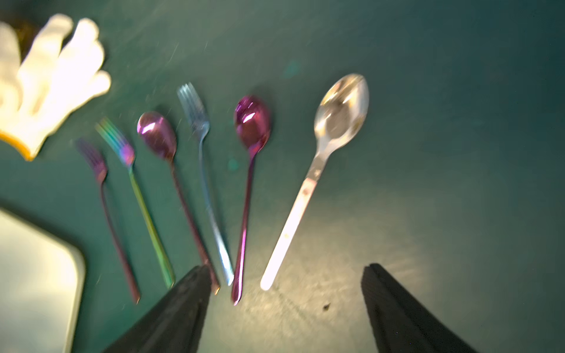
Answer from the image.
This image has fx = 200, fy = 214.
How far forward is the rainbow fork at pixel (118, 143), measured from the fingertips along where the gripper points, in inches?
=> About 7.6 inches along the axis.
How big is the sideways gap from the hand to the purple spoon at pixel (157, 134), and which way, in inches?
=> Around 6.1 inches to the left.
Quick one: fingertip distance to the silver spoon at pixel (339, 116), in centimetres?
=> About 14.1 centimetres from the silver spoon at pixel (339, 116).
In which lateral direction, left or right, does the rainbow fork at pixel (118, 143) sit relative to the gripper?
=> Pretty sure it's left.
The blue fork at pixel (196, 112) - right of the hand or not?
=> No.
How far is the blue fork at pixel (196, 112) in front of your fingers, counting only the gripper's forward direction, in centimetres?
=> Estimated 18.1 centimetres.
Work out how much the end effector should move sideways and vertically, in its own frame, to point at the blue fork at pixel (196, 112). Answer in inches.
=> Aligning the claw with the blue fork at pixel (196, 112) in the gripper frame takes 4.3 inches to the left and 1.6 inches up.
